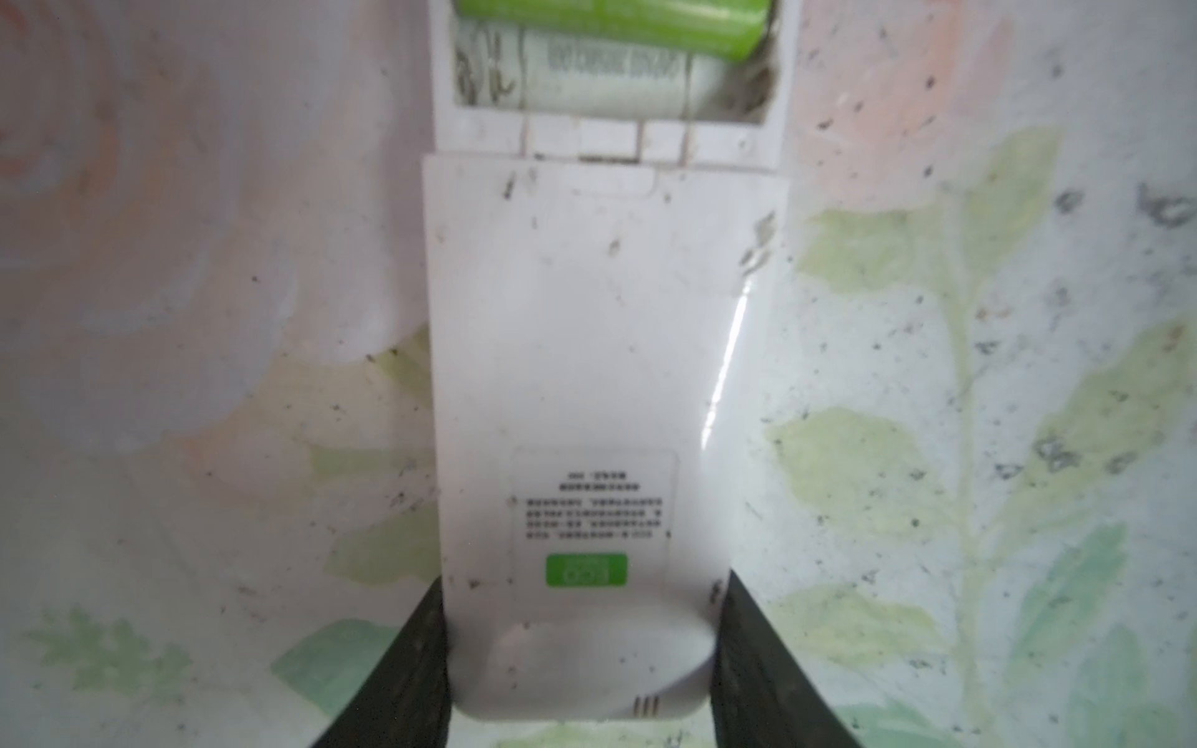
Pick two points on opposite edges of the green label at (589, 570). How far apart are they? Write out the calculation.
Actual size ~ 1.5 cm
Endpoints: (546, 571), (627, 570)
Size in the image = sqrt((627 - 546)**2 + (571 - 570)**2) = 81 px
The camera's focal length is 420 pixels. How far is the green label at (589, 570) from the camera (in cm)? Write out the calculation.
Depth = focal length * actual size / size in the image = 420 * 1.5 / 81 = 7.8 cm
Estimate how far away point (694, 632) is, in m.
0.080
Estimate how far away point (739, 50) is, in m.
0.066
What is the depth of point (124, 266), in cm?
7.7
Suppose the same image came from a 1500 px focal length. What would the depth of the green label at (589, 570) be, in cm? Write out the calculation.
Depth = focal length * actual size / size in the image = 1500 * 1.5 / 81 = 27.8 cm
